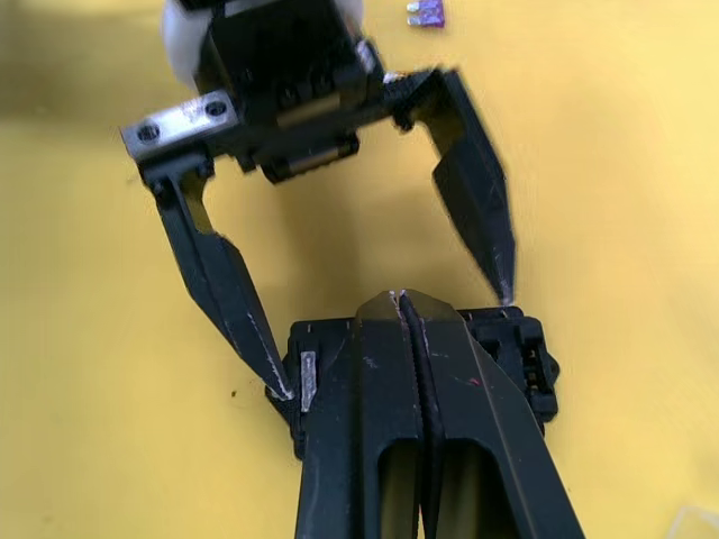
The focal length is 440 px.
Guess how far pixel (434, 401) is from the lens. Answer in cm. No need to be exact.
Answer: 6
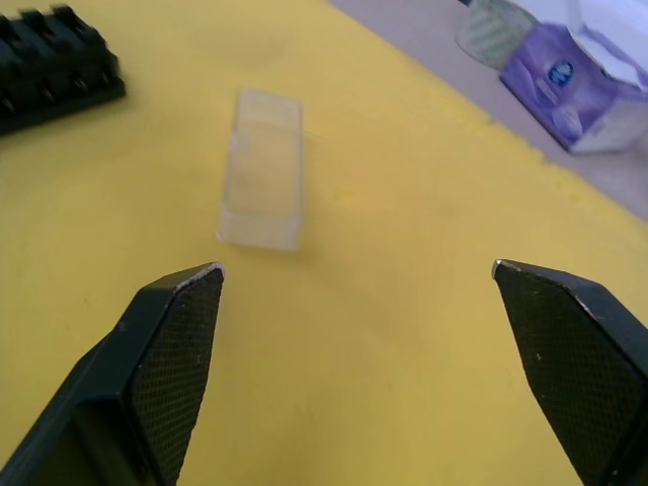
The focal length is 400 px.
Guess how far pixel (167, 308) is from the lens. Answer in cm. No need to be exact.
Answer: 7
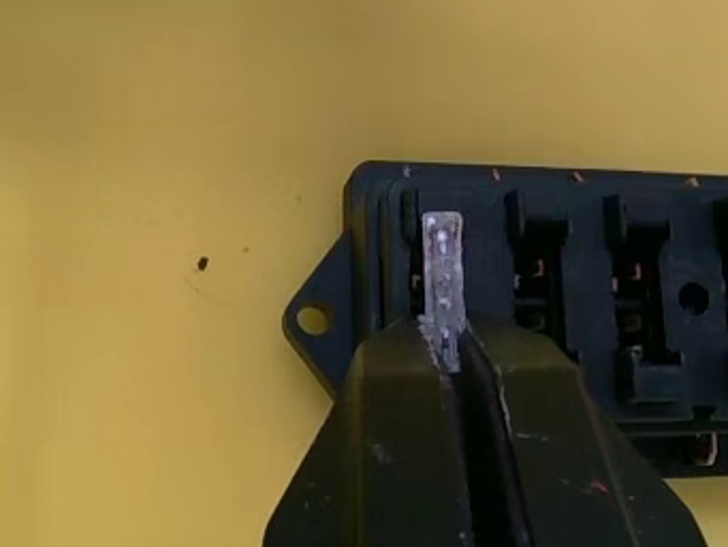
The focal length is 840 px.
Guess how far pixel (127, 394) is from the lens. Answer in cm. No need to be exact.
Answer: 13
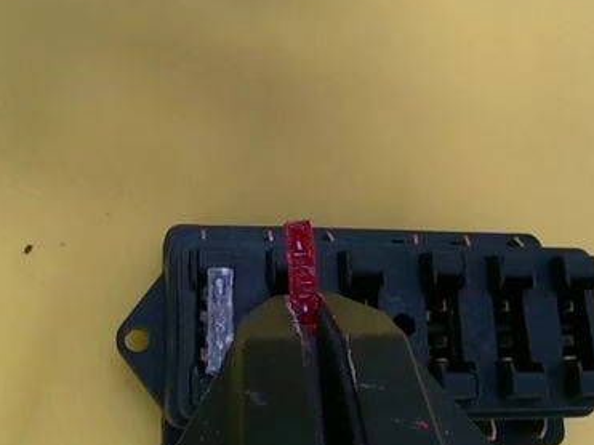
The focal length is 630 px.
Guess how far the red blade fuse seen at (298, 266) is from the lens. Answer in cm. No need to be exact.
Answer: 11
